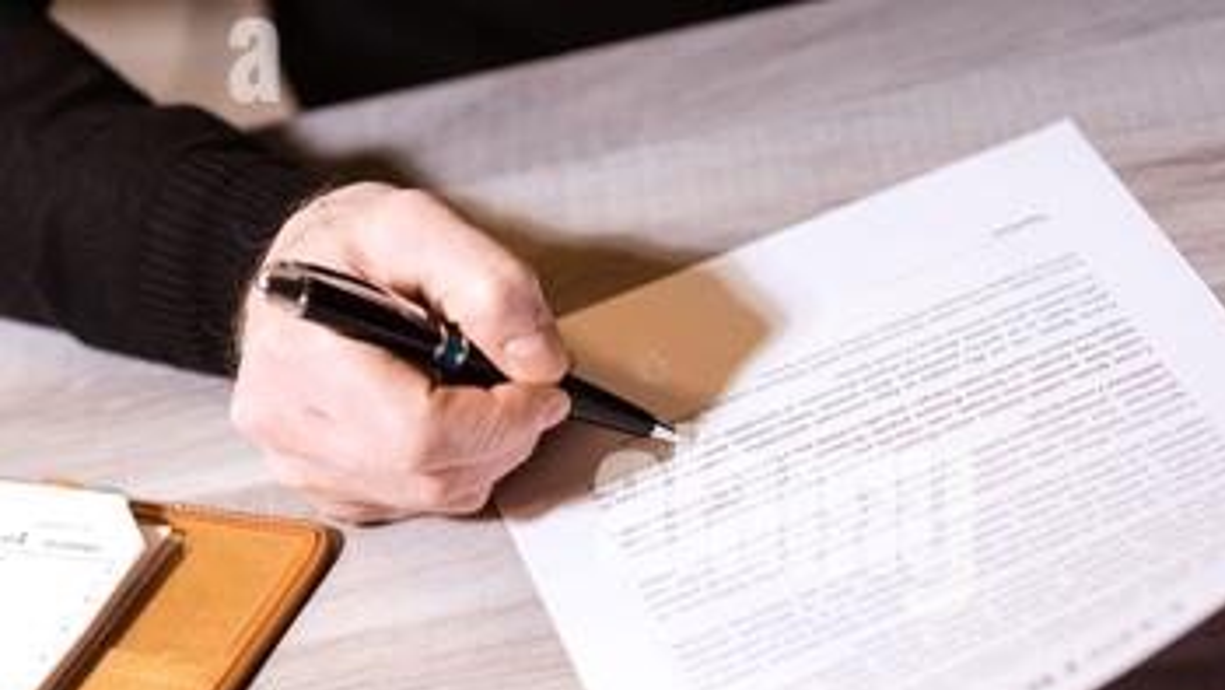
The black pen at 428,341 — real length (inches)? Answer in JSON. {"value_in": 5.1}
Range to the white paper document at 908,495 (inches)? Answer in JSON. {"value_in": 25.1}
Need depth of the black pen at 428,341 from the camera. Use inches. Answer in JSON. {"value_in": 25.6}
